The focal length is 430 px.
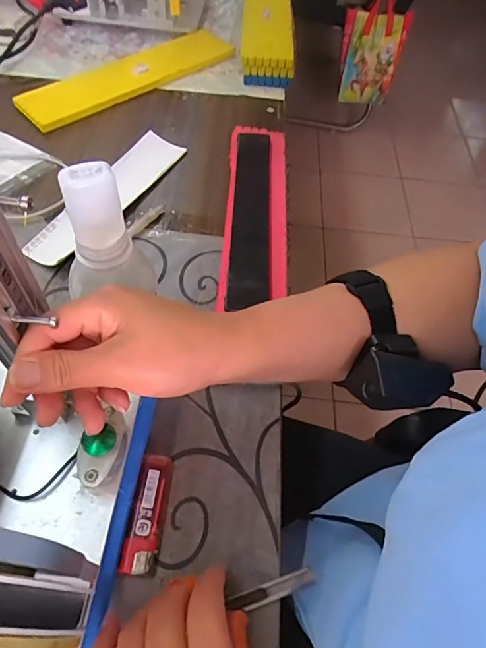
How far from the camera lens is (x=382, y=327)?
1.006 ft

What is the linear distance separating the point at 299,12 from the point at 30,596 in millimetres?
1605

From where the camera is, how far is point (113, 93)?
0.609 meters

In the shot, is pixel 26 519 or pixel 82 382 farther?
pixel 26 519

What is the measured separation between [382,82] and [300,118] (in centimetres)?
28.0

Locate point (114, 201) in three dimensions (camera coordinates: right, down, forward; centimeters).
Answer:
(-8.4, -8.0, 27.6)

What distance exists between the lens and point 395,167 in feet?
4.871

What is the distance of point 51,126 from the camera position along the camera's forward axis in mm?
569

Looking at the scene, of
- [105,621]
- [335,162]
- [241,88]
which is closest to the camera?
[105,621]

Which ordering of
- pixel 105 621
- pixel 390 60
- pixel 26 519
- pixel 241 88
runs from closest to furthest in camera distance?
1. pixel 105 621
2. pixel 26 519
3. pixel 241 88
4. pixel 390 60

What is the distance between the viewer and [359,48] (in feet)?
4.358

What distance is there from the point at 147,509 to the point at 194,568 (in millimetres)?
51

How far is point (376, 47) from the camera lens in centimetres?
128.7

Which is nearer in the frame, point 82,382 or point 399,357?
point 82,382

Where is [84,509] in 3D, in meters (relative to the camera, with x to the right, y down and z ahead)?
(-0.110, 0.128, 0.304)

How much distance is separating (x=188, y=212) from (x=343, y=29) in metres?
1.267

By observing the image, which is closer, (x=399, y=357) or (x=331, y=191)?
(x=399, y=357)

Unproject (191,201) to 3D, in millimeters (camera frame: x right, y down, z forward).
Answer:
(-62, -148, 511)

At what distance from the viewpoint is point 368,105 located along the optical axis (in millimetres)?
1439

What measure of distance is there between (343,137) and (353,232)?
1.396 ft

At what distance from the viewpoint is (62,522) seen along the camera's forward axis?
299 mm

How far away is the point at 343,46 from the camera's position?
4.585 ft

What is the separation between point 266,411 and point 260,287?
0.384ft
